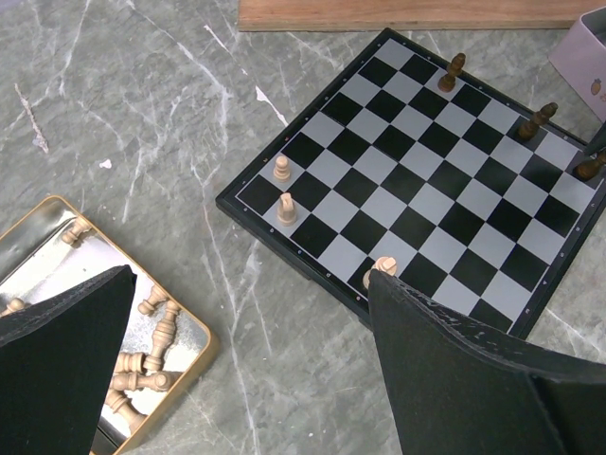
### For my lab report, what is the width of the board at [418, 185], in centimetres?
Best guess: 27.9 cm.

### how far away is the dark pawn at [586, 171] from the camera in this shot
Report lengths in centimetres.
38.5 cm from the camera.

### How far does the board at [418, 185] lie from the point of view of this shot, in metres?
I'd estimate 0.383 m.

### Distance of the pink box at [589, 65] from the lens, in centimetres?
I'd say 41.8 cm.

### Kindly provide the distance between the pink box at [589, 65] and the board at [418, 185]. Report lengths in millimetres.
It's about 232 mm.

